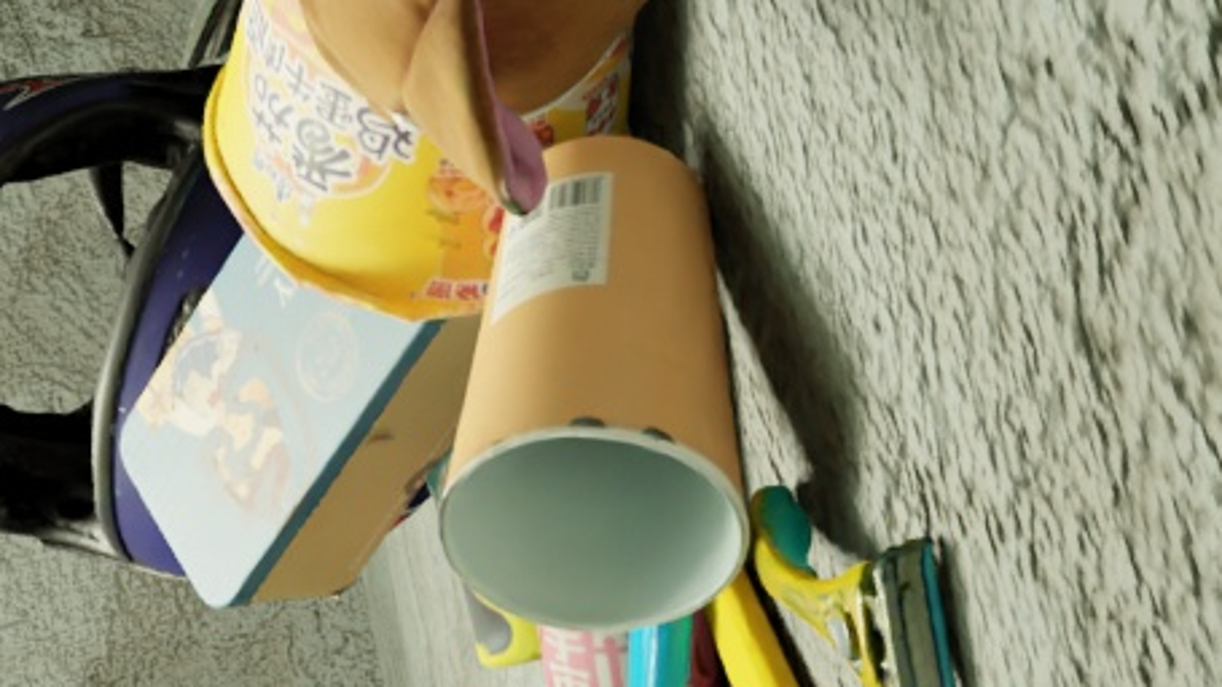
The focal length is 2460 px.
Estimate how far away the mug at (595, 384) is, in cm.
66.4
